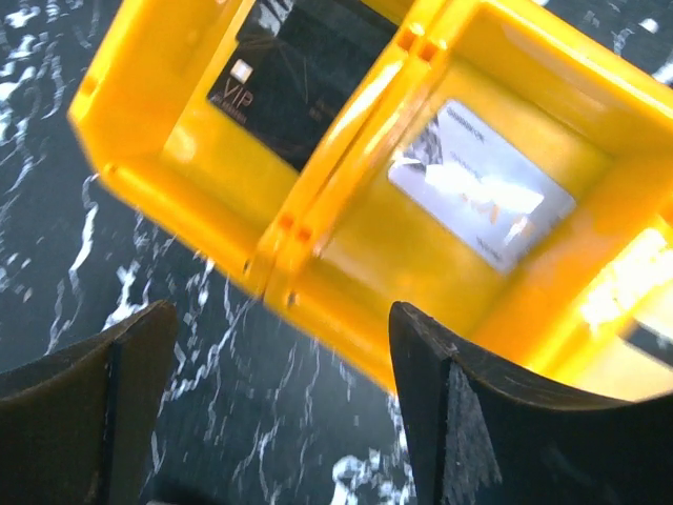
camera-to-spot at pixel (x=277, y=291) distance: 23.1cm
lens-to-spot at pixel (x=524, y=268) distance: 25.8cm
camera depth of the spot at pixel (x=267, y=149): 27.2cm
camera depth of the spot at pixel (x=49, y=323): 31.8cm
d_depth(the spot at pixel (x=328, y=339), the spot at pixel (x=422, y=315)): 11.3cm
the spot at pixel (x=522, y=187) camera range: 25.5cm
